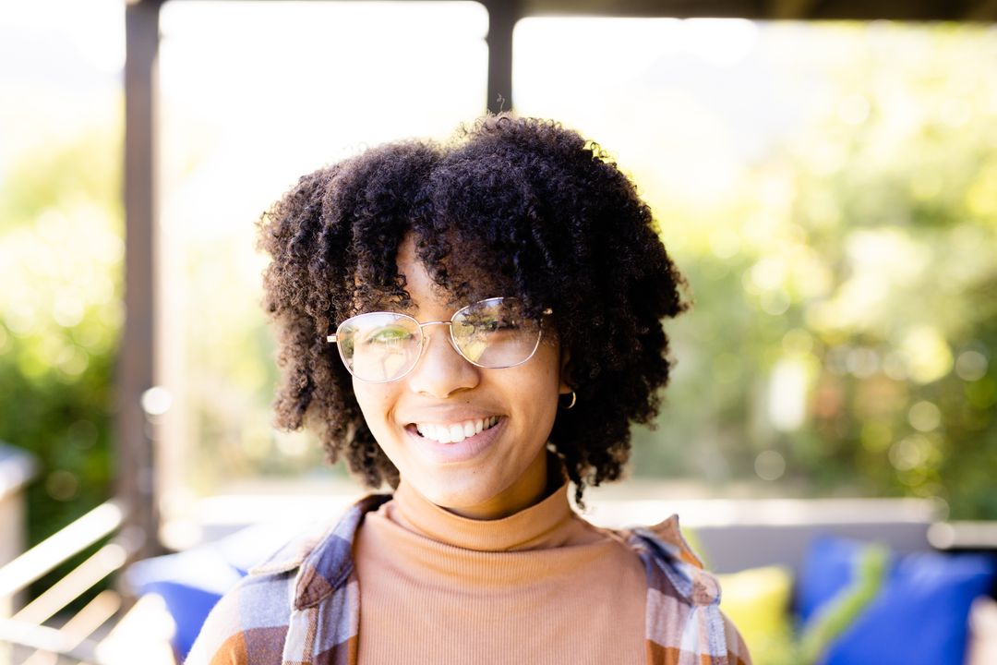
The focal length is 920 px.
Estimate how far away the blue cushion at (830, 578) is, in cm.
345.7
